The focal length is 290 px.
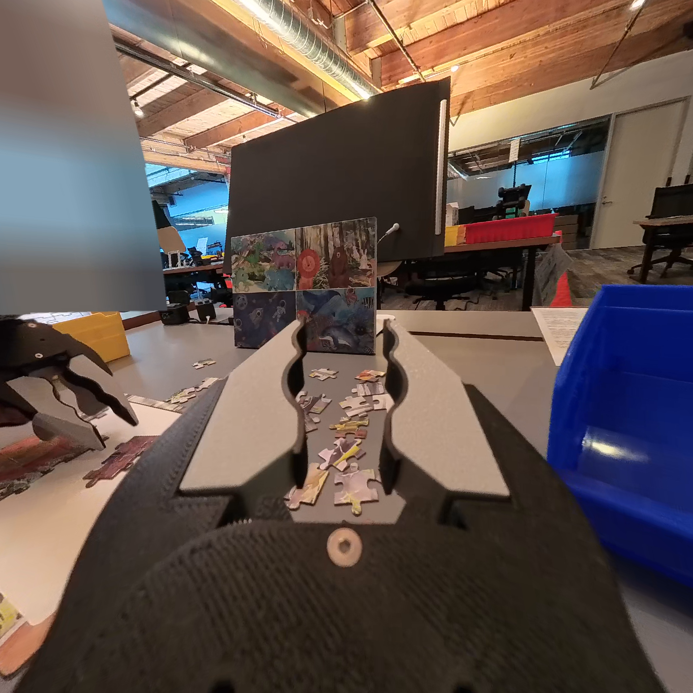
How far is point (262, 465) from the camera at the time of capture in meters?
0.067

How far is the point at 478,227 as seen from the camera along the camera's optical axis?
152.5cm

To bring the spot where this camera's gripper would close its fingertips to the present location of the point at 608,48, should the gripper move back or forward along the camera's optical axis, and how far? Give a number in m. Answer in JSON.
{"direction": "forward", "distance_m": 4.149}

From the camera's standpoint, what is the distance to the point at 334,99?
4354 millimetres

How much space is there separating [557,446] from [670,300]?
0.280 metres

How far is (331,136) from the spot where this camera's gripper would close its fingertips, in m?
0.525

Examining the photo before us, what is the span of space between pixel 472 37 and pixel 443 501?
236.41 inches

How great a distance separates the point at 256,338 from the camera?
1.883 feet

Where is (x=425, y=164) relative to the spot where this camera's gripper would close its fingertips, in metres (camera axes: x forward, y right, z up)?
(0.312, 0.127, 0.276)

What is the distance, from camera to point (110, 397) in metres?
0.325

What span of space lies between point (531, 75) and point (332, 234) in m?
6.739

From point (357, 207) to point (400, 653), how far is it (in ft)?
1.800

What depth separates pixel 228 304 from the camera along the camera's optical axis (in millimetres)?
2872

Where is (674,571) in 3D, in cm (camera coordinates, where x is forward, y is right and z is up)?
(13.9, 15.7, -10.8)

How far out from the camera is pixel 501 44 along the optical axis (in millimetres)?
3929

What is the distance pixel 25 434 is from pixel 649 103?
7823mm

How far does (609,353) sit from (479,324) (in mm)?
230

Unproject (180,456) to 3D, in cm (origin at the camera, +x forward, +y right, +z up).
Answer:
(6.9, -3.9, -2.6)

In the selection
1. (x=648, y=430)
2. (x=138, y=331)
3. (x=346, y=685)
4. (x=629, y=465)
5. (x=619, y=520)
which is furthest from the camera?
(x=138, y=331)

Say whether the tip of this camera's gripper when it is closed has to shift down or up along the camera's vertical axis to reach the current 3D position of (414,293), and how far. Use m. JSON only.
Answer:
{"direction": "up", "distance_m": 0.403}

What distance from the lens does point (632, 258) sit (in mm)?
4702

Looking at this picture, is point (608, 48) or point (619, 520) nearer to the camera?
point (619, 520)

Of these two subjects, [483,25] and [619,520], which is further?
[483,25]

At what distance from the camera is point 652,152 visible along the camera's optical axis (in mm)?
4984

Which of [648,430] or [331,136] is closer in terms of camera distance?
[648,430]

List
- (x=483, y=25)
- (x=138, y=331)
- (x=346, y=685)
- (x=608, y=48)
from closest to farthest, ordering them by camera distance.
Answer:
(x=346, y=685) → (x=138, y=331) → (x=483, y=25) → (x=608, y=48)

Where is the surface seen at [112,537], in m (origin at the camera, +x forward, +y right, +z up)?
(0.054, -0.044, -0.036)
